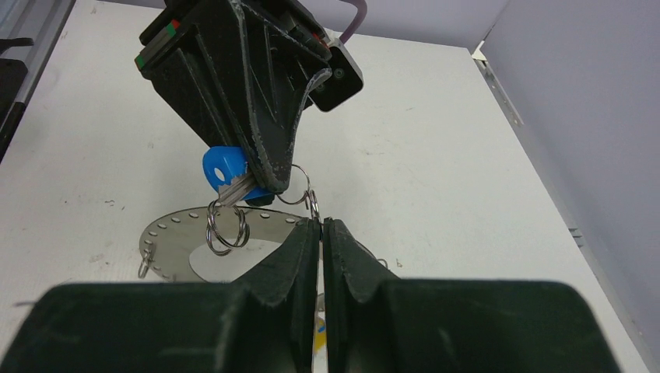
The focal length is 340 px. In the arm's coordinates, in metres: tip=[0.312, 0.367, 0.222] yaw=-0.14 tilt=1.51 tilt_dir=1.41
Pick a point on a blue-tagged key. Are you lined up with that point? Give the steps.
Blue-tagged key: at (227, 172)
Spot straight below the gripper: (269, 335)
Error right in the picture ≈ -0.041 m
Error up in the picture ≈ 0.002 m
Picture right, in the arm's axes = (cos(yaw), sin(yaw)) = (cos(-0.14), sin(-0.14)) = (0.990, -0.140)
Picture up, in the arm's axes = (-sin(yaw), cos(yaw)) = (0.140, 0.990)
Move = error right × picture right + error up × picture up = -0.041 × (0.990, -0.140) + 0.002 × (0.140, 0.990) = (-0.040, 0.008) m
New position = tip + move = (0.312, 0.367) + (-0.040, 0.008) = (0.272, 0.375) m
Length of the move = √((-0.040)² + 0.008²) = 0.041 m
Lined up (within 0.02 m)? 0.041 ≥ 0.02, so no
